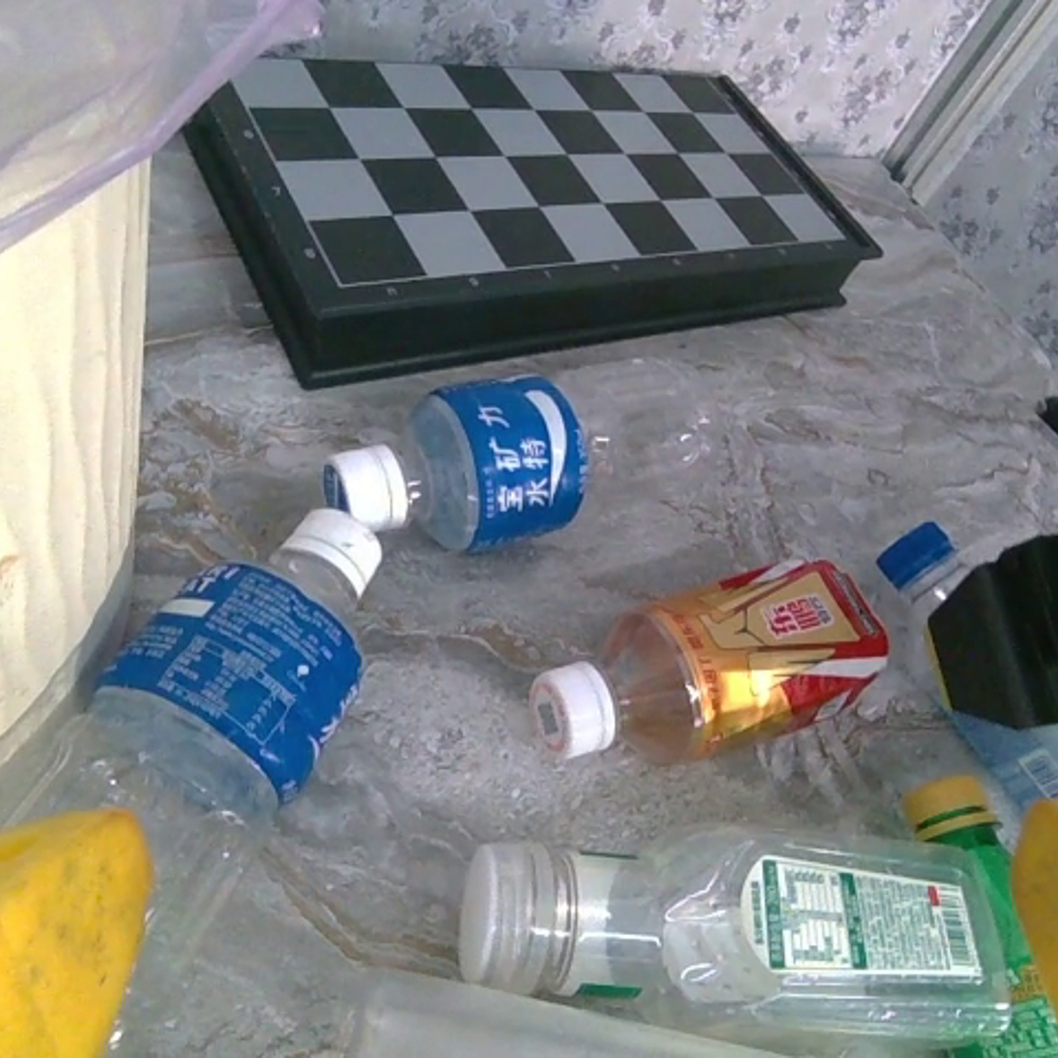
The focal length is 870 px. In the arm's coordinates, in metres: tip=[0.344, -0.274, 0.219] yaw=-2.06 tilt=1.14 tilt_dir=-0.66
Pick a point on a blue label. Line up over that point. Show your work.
Blue label: at (241, 651)
Going straight down, the gripper lands at: (361, 1038)
Offset right in the image ≈ -0.047 m
Offset up in the image ≈ 0.088 m
Image right, in the arm's axes = (cos(yaw), sin(yaw)) = (cos(-2.06), sin(-2.06)) = (-0.470, -0.883)
Image up, in the arm's axes = (-sin(yaw), cos(yaw)) = (0.883, -0.470)
Move = offset right * image right + offset up * image up = -0.047 * (-0.470, -0.883) + 0.088 * (0.883, -0.470) = (0.100, 0.000) m
Goal = tip + move = (0.344, -0.274) + (0.100, 0.000) = (0.444, -0.274) m
Distance to move = sqrt(0.100^2 + 0.000^2) = 0.100 m
Lined up before moving (within 0.02 m)? 0.100 >= 0.02, so no
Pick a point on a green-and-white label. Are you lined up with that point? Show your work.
Green-and-white label: at (814, 915)
Going straight down, the gripper lands at: (361, 1038)
Offset right in the image ≈ 0.124 m
Offset up in the image ≈ 0.037 m
Image right, in the arm's axes = (cos(yaw), sin(yaw)) = (cos(-2.06), sin(-2.06)) = (-0.470, -0.883)
Image up, in the arm's axes = (-sin(yaw), cos(yaw)) = (0.883, -0.470)
Move = offset right * image right + offset up * image up = 0.124 * (-0.470, -0.883) + 0.037 * (0.883, -0.470) = (-0.026, -0.127) m
Goal = tip + move = (0.344, -0.274) + (-0.026, -0.127) = (0.318, -0.401) m
Distance to move = sqrt((-0.026)^2 + (-0.127)^2) = 0.130 m
Lined up (within 0.02 m)? 0.130 >= 0.02, so no
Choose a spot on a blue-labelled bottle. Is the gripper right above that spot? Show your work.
Blue-labelled bottle: at (497, 461)
Going straight down, the gripper lands at: (361, 1038)
Offset right in the image ≈ 0.020 m
Offset up in the image ≈ 0.178 m
Image right, in the arm's axes = (cos(yaw), sin(yaw)) = (cos(-2.06), sin(-2.06)) = (-0.470, -0.883)
Image up, in the arm's axes = (-sin(yaw), cos(yaw)) = (0.883, -0.470)
Move = offset right * image right + offset up * image up = 0.020 * (-0.470, -0.883) + 0.178 * (0.883, -0.470) = (0.148, -0.101) m
Goal = tip + move = (0.344, -0.274) + (0.148, -0.101) = (0.492, -0.375) m
Distance to move = sqrt(0.148^2 + (-0.101)^2) = 0.179 m
Lined up (within 0.02 m)? 0.179 >= 0.02, so no
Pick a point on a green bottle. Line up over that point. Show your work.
Green bottle: at (946, 814)
Going straight down, the gripper lands at: (361, 1038)
Offset right in the image ≈ 0.204 m
Offset up in the image ≈ 0.083 m
Image right, in the arm's axes = (cos(yaw), sin(yaw)) = (cos(-2.06), sin(-2.06)) = (-0.470, -0.883)
Image up, in the arm's axes = (-sin(yaw), cos(yaw)) = (0.883, -0.470)
Move = offset right * image right + offset up * image up = 0.204 * (-0.470, -0.883) + 0.083 * (0.883, -0.470) = (-0.023, -0.219) m
Goal = tip + move = (0.344, -0.274) + (-0.023, -0.219) = (0.321, -0.493) m
Distance to move = sqrt((-0.023)^2 + (-0.219)^2) = 0.220 m
Lined up before moving (within 0.02 m)? 0.220 >= 0.02, so no
